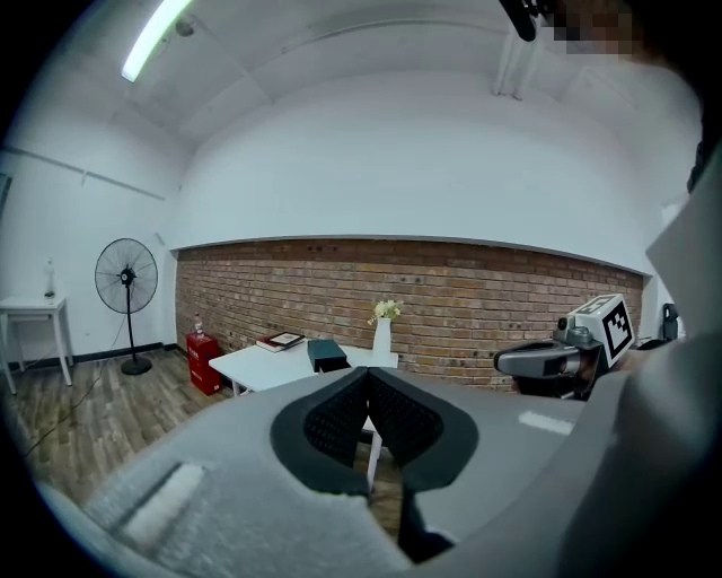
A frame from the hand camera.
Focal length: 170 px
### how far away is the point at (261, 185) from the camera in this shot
1105mm

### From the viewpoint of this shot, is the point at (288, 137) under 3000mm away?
Yes

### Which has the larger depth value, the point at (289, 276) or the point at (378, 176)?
The point at (289, 276)

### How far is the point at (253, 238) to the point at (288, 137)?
899mm

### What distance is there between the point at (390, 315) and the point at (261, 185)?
1352mm

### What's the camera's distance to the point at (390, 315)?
872mm

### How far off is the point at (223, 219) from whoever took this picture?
1196mm

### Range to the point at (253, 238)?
1109mm

